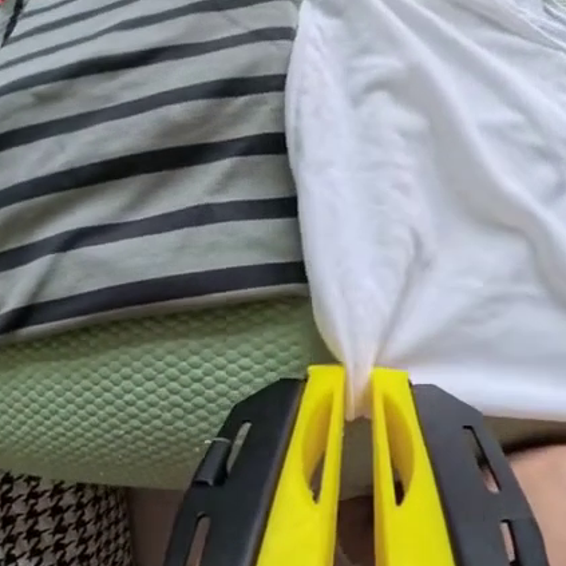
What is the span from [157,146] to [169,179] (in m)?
0.023

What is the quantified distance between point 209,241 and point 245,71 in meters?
0.113

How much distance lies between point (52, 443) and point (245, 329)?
166 millimetres

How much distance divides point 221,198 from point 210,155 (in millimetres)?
30

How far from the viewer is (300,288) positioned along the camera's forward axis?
218 millimetres

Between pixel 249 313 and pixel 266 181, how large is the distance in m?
0.079

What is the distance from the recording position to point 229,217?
0.224 m

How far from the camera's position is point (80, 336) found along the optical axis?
228mm

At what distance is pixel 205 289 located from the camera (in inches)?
8.41

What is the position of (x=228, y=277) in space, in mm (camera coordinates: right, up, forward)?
(-31, 4, 215)

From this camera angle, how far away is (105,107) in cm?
23.2

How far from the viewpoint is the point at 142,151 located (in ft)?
0.750

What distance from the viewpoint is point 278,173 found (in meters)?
0.229

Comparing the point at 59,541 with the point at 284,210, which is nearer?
the point at 284,210

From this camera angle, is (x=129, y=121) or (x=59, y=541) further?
(x=59, y=541)

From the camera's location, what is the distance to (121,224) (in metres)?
0.226

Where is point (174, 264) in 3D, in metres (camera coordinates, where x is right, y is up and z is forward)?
(-0.062, 0.012, 0.218)

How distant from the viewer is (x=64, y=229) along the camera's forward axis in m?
0.224

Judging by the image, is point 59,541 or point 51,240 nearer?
point 51,240

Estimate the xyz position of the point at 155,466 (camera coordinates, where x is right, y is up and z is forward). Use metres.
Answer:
(-0.092, -0.119, 0.233)

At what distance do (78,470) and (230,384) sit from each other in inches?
5.85
